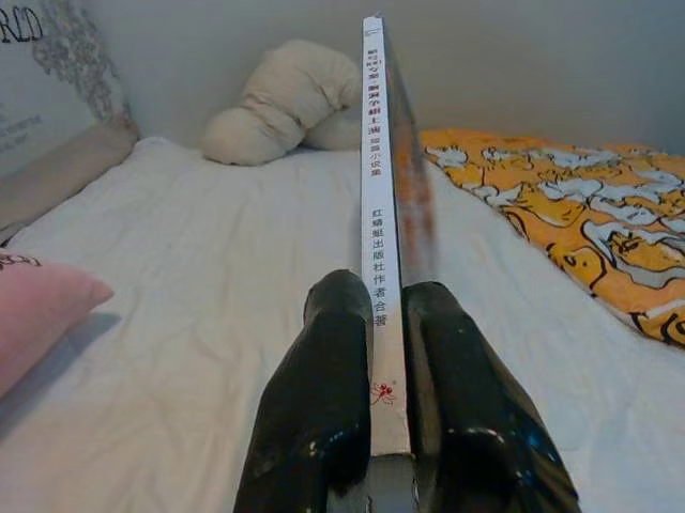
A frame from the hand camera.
Tell which is farther away: the spot at pixel [11, 169] or the spot at pixel [164, 390]. Answer in a sentence.
The spot at pixel [11, 169] is further away.

Tell which is farther away: the spot at pixel [561, 352] or the spot at pixel [267, 190]. Answer in a sentence.
The spot at pixel [267, 190] is further away.

Tell which is farther away: the spot at pixel [282, 160] or the spot at pixel [608, 230]. Answer in a sentence.
The spot at pixel [282, 160] is further away.

Find the depth of the spot at pixel [103, 326]. (Unit: centimeters) Answer in a sentence.
Its depth is about 45.3cm.

